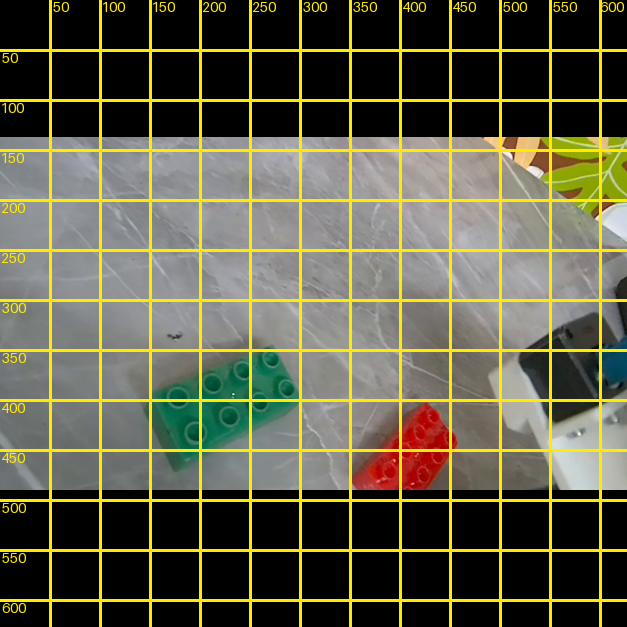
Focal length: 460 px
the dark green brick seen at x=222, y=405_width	3.2 centimetres
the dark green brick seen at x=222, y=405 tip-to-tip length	6.6 centimetres
